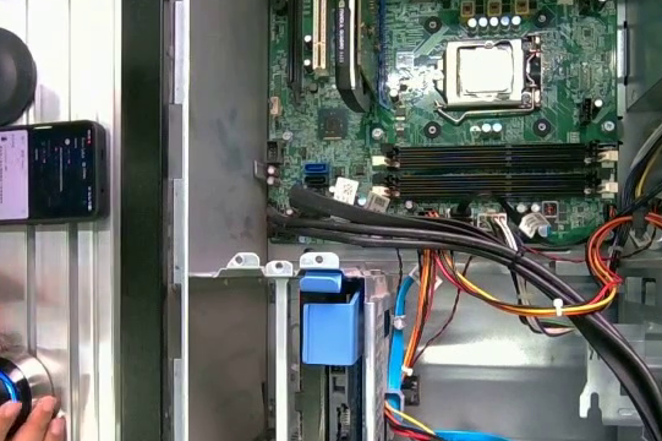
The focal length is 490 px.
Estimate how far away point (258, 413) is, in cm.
33.6
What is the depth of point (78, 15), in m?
0.394
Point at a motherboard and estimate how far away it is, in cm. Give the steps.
Position in the image: (453, 93)
Endpoints: (269, 107), (616, 107)
Span in pixels = 616 - 269 = 347 px
Actual span ≈ 24.0 cm
Distance = focal length * actual span / span in pixels = 490 * 24.0 / 347 = 33.9 cm
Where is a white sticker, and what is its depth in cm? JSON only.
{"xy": [344, 192], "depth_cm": 27.8}
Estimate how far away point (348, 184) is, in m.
0.277
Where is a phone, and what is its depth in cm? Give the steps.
Position in the image: (48, 167)
Endpoints: (47, 123), (51, 221)
Span in pixels = sqrt((51 - 47)^2 + (221 - 123)^2) = 98 px
Actual span ≈ 7.8 cm
Distance = focal length * actual span / span in pixels = 490 * 7.8 / 98 = 39.0 cm
